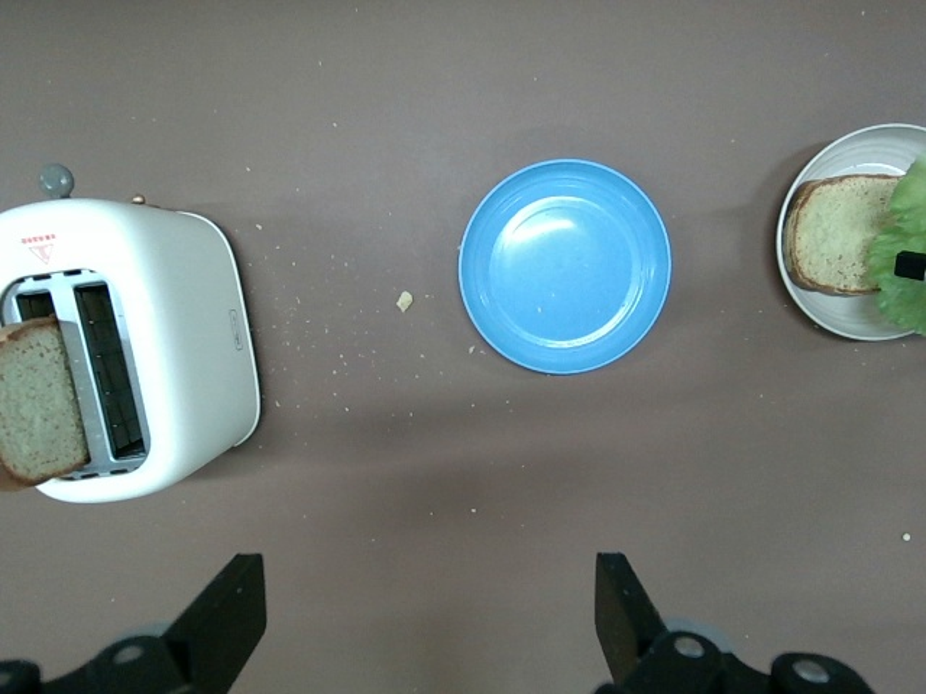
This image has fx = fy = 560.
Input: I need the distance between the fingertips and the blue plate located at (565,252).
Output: ~41.8 cm
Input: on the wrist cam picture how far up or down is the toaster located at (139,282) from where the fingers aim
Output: 9.2 cm up
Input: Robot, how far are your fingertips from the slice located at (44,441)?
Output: ~34.9 cm
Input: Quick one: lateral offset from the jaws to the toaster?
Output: 22.2 cm to the left
